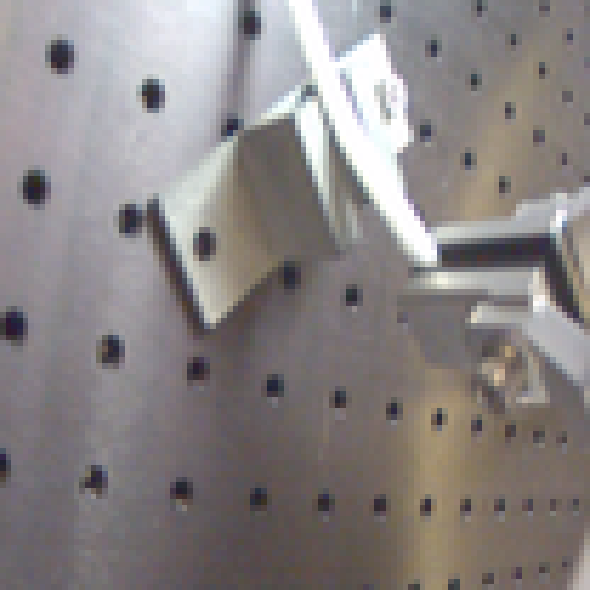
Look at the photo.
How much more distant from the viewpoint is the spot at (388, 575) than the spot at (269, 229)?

3.9 cm.

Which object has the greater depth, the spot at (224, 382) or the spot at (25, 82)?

The spot at (224, 382).

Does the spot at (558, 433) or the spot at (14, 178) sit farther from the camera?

The spot at (558, 433).

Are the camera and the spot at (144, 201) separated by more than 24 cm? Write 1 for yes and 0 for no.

0

